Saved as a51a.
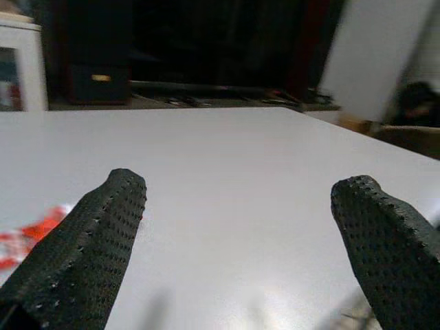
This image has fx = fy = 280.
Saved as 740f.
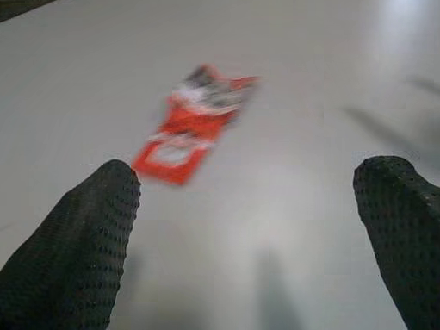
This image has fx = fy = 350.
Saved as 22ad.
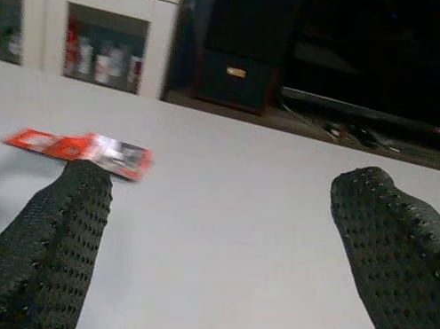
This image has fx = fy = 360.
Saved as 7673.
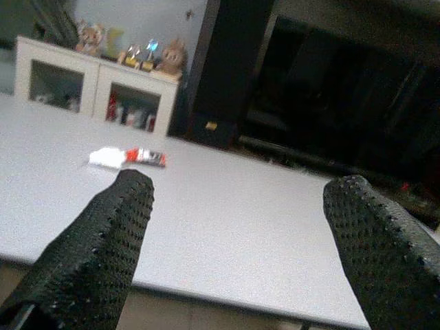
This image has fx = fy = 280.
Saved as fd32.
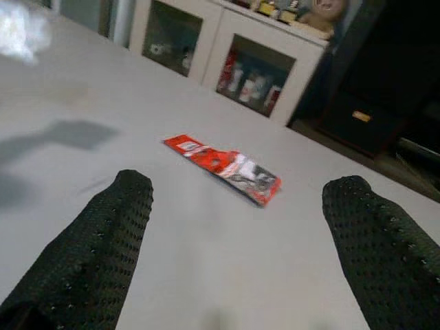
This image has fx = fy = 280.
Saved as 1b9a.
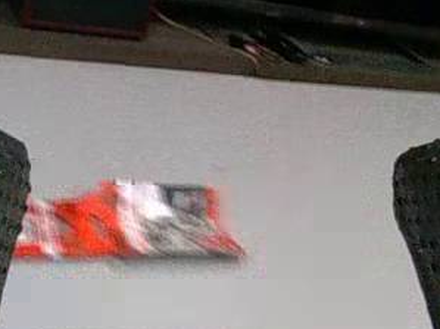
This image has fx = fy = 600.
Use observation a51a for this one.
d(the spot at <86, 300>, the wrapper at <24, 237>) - 11.0 inches.
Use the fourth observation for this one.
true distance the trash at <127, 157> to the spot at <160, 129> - 27.9 inches.
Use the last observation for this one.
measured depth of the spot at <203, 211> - 13.6 inches.
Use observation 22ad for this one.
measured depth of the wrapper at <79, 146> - 14.8 inches.
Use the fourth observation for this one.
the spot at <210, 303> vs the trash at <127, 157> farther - The trash at <127, 157>.
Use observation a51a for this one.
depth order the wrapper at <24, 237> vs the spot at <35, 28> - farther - The spot at <35, 28>.
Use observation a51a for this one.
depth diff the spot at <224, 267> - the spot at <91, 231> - 8.9 inches.
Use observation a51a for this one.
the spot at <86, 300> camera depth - 2.5 inches.
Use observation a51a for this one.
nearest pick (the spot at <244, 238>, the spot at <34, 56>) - The spot at <244, 238>.
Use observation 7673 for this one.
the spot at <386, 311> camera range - 2.7 inches.
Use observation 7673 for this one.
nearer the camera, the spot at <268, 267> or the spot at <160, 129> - The spot at <268, 267>.
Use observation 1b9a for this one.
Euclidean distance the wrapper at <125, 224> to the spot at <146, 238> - 0.5 inches.
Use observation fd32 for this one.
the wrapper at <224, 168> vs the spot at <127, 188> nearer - The spot at <127, 188>.
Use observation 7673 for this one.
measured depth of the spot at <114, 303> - 2.7 inches.
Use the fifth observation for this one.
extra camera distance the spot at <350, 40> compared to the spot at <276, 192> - 26.5 inches.
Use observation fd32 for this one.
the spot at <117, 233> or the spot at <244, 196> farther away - The spot at <244, 196>.
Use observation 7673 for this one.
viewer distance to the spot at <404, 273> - 2.5 inches.
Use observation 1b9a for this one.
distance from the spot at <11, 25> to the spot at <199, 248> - 29.9 inches.
